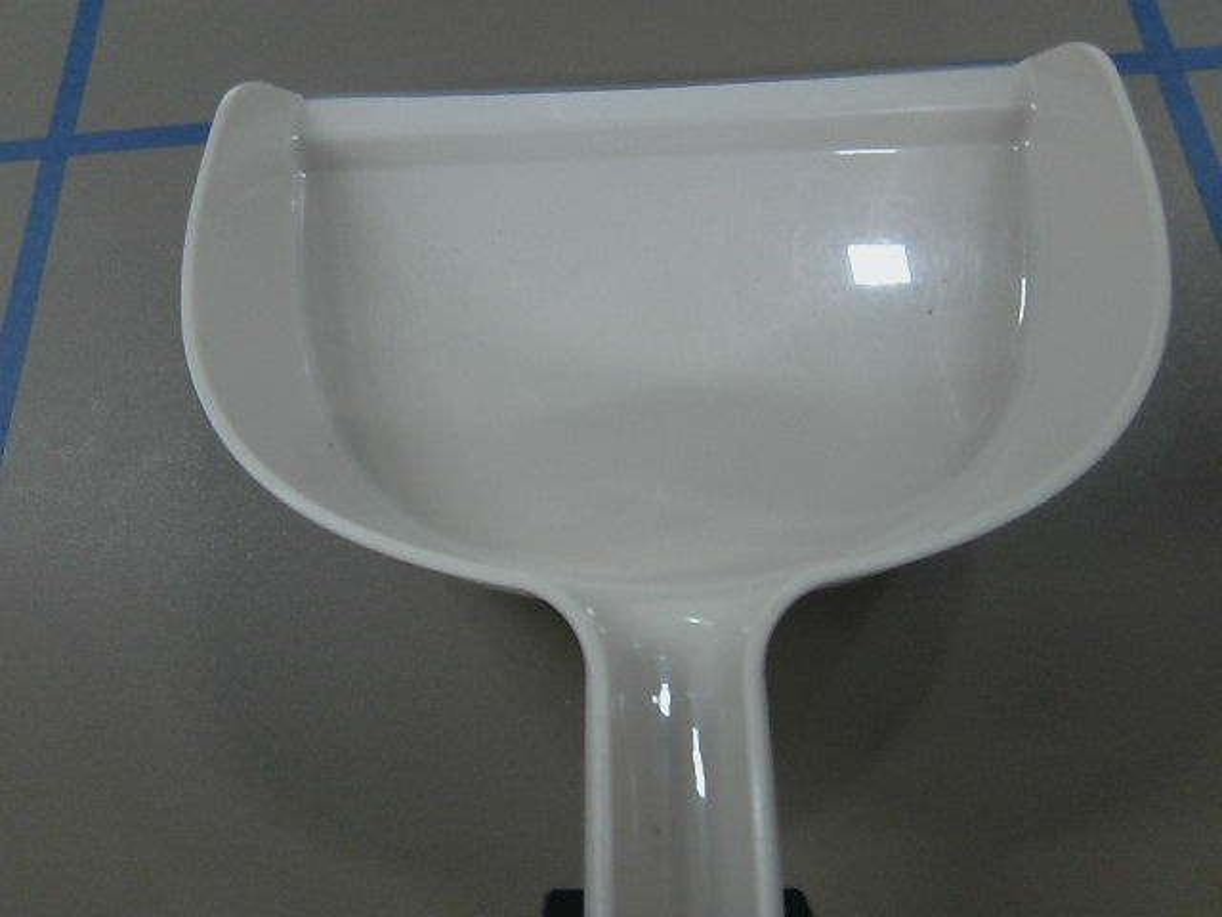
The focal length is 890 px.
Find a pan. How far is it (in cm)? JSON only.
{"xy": [669, 325], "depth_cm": 25.0}
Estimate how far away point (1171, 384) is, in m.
0.256
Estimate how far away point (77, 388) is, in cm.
28.1
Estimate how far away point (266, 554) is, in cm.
25.5
